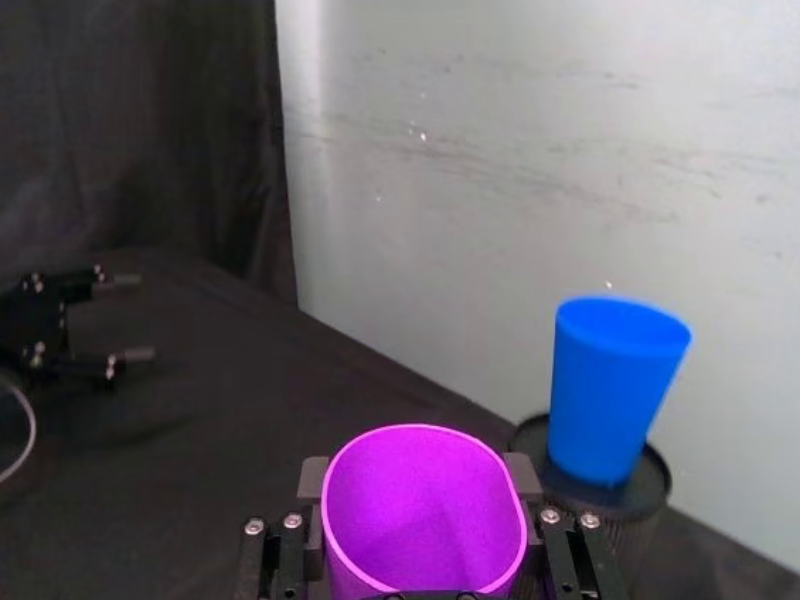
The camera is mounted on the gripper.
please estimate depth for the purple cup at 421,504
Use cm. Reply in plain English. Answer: In camera coordinates, the purple cup at 421,504 has a depth of 16.9 centimetres.
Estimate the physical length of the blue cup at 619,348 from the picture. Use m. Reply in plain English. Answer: The overall length of the blue cup at 619,348 works out to 0.096 metres.
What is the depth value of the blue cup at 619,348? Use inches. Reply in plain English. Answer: In camera coordinates, the blue cup at 619,348 has a depth of 9.8 inches.
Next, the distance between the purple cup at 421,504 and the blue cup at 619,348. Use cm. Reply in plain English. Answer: From the purple cup at 421,504 to the blue cup at 619,348 it is 13.1 centimetres.
